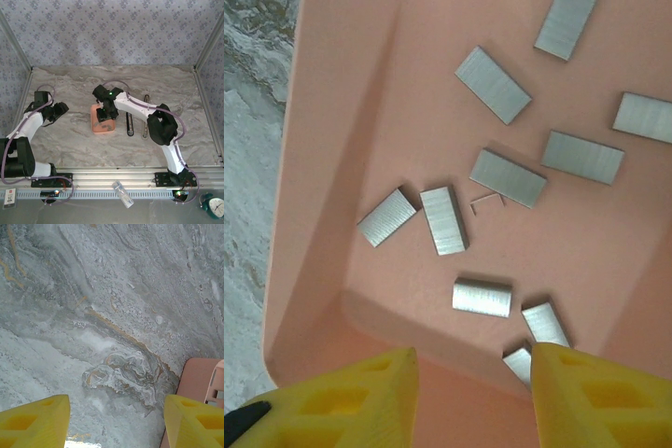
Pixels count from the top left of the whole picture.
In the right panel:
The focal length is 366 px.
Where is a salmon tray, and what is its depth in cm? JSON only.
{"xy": [312, 186], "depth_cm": 12.7}
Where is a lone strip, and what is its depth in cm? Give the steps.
Pixel: (484, 297)
Opposite edges: (453, 293), (511, 302)
Span in the image = sqrt((511 - 453)^2 + (302 - 293)^2) = 59 px
Physical span: about 2.4 cm
Depth = focal length * physical span / span in the image = 366 * 2.4 / 59 = 14.9 cm
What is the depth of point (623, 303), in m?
0.14
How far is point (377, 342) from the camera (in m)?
0.17
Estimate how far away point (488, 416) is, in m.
0.16
